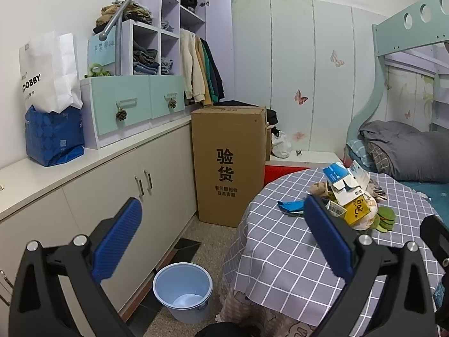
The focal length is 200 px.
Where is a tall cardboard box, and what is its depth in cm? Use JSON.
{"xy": [229, 135], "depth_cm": 116.4}
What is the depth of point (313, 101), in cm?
161.2
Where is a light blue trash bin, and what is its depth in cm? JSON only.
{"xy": [183, 286], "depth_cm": 75.8}
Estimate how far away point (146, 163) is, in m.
0.851
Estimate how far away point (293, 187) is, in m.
0.527
